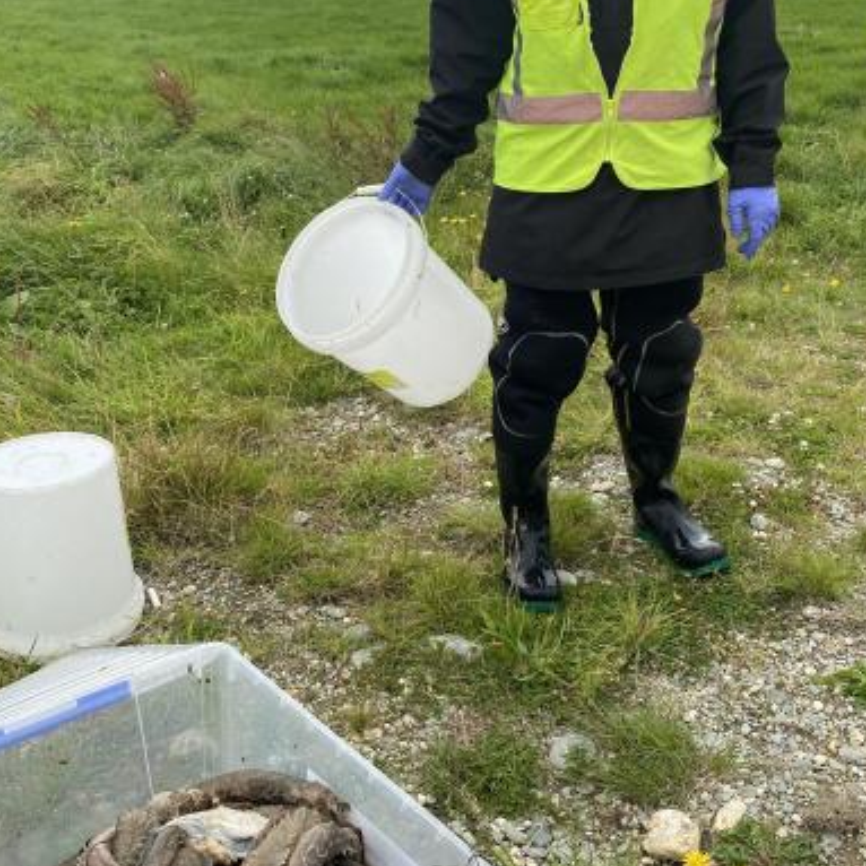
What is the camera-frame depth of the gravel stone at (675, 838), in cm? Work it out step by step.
Edge pixels: (643, 836), (701, 836)
Actual size across the view ≈ 12.1 cm
Size in pixels = 701 - 643 = 58 px
Focal length ≈ 1170 px
Depth = focal length · actual size / size in pixels = 1170 · 12.1 / 58 = 244.1 cm
